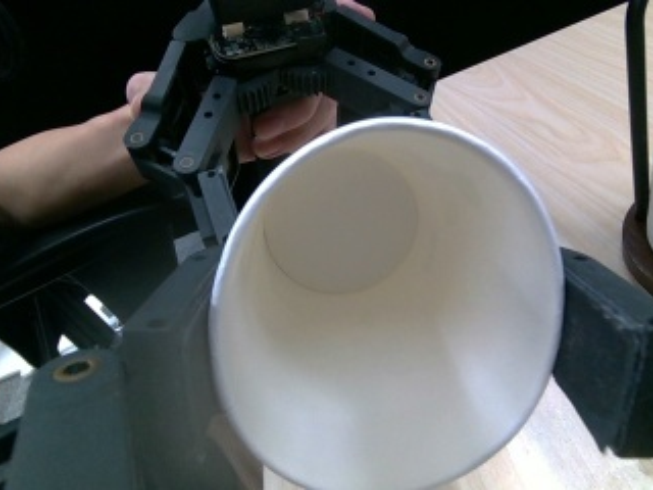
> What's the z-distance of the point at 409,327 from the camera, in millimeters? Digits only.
125
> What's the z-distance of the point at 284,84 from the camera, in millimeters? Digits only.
193
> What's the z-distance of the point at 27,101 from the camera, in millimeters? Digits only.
831
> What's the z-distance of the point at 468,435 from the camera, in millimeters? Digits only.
85
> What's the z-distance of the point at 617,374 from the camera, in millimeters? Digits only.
67
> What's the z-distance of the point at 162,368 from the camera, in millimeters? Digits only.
65
